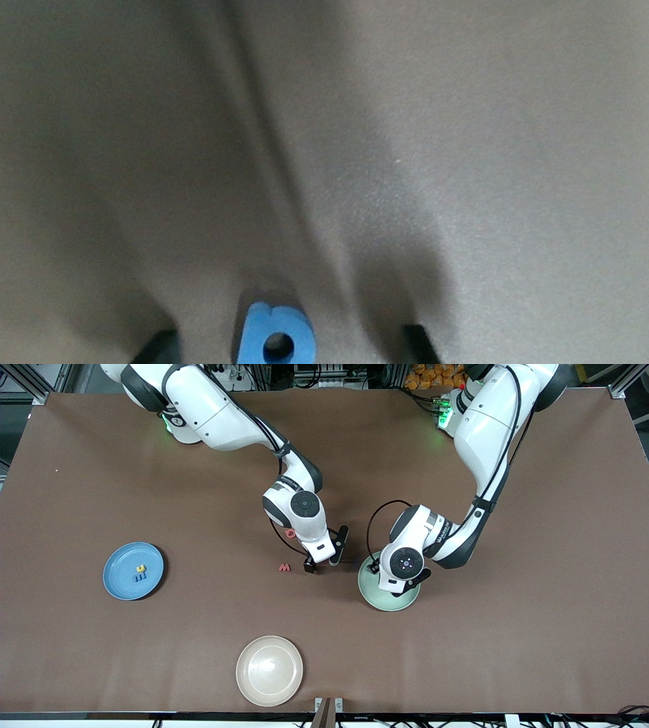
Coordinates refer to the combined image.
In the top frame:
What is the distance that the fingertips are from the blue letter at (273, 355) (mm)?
17 mm
